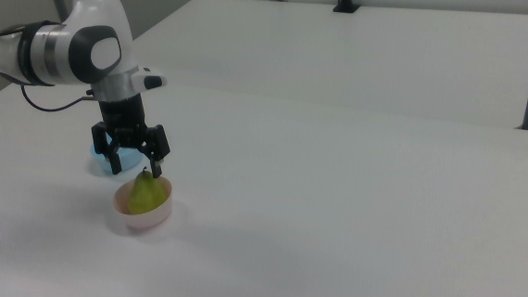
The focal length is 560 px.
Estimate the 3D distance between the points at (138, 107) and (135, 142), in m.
0.067
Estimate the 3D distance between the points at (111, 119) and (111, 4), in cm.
20.4
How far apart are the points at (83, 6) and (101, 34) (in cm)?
6.1
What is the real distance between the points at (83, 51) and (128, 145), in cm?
24.4
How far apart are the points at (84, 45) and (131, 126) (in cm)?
21.1
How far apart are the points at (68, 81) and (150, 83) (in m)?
0.161
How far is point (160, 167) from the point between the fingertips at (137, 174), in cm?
5.8
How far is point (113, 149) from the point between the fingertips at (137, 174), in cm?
6.8
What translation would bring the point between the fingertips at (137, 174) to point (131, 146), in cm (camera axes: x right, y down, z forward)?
-0.3, -5.5, -4.0
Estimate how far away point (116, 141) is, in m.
1.048
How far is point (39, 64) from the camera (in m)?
0.876
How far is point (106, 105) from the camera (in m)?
1.001
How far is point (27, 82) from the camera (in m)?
0.919
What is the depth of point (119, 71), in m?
0.973
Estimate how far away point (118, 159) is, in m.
1.102
